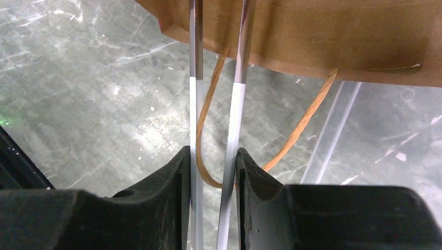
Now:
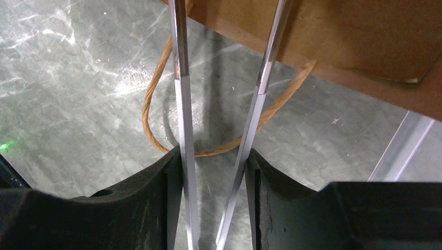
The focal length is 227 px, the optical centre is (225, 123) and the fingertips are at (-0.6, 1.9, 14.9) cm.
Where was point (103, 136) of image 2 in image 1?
[102, 102]
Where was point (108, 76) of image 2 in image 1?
[110, 49]
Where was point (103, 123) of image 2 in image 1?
[103, 90]
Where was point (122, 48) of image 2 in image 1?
[124, 25]
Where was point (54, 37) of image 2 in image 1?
[65, 16]
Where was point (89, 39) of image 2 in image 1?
[96, 18]
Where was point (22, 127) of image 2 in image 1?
[25, 97]
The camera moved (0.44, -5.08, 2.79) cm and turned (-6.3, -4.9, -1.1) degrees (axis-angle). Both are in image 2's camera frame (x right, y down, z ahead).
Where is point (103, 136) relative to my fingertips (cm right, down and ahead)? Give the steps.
Same point in image 1: (102, 102)
Lens distortion: small
Corrected for the turn = (102, 102) rotated by (6.3, 4.9, 1.1) degrees = (125, 76)
Shift in y = 76 - 136 = -60 px
Pixels from centre = 76 - 123 = -47 px
Depth = (focal length · move down - pixels from centre · move ahead) / shift = (227 · (-5.08) - (-47) · 2.79) / (-60) = (-1153.16 - (-131.13)) / (-60) = -1022.03 / (-60) = 17.0 cm
Right of the camera = (x - centre x) · depth / focal length = (103 - 225) · 17.0 / 227 = -9.1 cm
Down from the camera = (y - centre y) · depth / focal length = (136 - 123) · 17.0 / 227 = 1.0 cm
From the fingertips = (right, down, depth) - fingertips = (-9.1, 1.0, 17.0) - (-0.6, 1.9, 14.9) = (-8.5, -0.9, 2.1) cm
Between the fingers? no
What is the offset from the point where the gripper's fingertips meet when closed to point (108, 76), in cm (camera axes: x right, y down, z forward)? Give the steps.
Same point in image 1: (110, 49)
Lens distortion: small
Corrected for the turn = (110, 49) rotated by (6.3, 4.9, 1.1) degrees = (131, 22)
Shift in y = 22 - 76 = -54 px
Pixels from centre = 22 - 123 = -101 px
Depth = (focal length · move down - pixels from centre · move ahead) / shift = (227 · (-5.08) - (-101) · 2.79) / (-54) = (-1153.16 - (-281.79)) / (-54) = -871.37 / (-54) = 16.1 cm
Right of the camera = (x - centre x) · depth / focal length = (108 - 225) · 16.1 / 227 = -8.3 cm
Down from the camera = (y - centre y) · depth / focal length = (76 - 123) · 16.1 / 227 = -3.3 cm
From the fingertips = (right, down, depth) - fingertips = (-8.3, -3.3, 16.1) - (-0.6, 1.9, 14.9) = (-7.7, -5.2, 1.2) cm
Between the fingers? no
